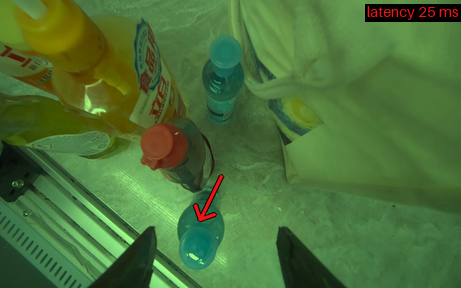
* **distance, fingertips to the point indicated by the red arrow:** 6.6 cm.
